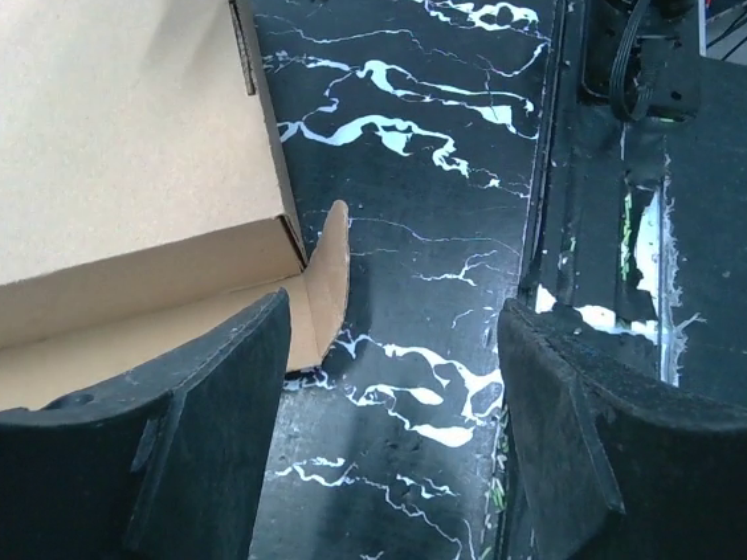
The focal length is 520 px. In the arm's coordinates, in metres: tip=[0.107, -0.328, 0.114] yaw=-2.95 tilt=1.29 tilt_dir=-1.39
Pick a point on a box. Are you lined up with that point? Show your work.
Box: at (139, 221)
Where the gripper would land if lowered vertically: (387, 376)
Gap right in the image ~ -0.099 m
Gap up in the image ~ 0.047 m
Image right, in the arm's axes = (cos(yaw), sin(yaw)) = (cos(-2.95), sin(-2.95)) = (-0.982, -0.190)
Image up, in the arm's axes = (-sin(yaw), cos(yaw)) = (0.190, -0.982)
Move = gap right * image right + gap up * image up = -0.099 * (-0.982, -0.190) + 0.047 * (0.190, -0.982) = (0.106, -0.027) m
Target = tip + move = (0.107, -0.328) + (0.106, -0.027) = (0.213, -0.355) m
Distance to move = sqrt(0.106**2 + (-0.027)**2) = 0.109 m
Lined up (within 0.02 m)? 0.109 >= 0.02, so no
